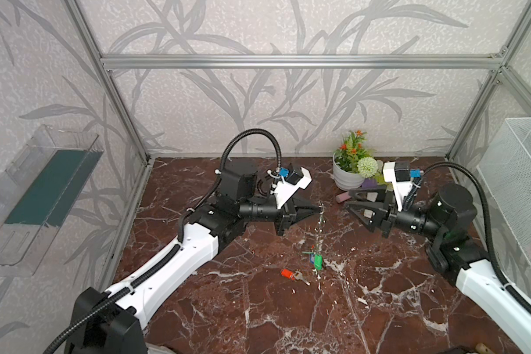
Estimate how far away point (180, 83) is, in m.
1.05
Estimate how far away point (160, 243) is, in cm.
100.3
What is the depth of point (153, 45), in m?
0.95
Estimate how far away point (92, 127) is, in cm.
96.7
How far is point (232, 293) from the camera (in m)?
0.90
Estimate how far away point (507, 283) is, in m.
0.50
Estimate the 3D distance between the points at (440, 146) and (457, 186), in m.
0.77
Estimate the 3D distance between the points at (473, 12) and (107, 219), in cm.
124.9
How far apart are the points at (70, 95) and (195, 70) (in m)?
0.35
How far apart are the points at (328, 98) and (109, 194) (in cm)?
79.3
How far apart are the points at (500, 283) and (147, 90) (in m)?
1.07
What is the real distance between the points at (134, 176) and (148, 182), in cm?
10.9
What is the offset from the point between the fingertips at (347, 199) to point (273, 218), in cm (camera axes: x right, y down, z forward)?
-15.6, 3.9, -1.7
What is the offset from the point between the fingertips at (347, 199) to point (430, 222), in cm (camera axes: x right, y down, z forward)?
14.8, 4.3, -6.3
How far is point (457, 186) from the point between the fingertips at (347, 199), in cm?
20.7
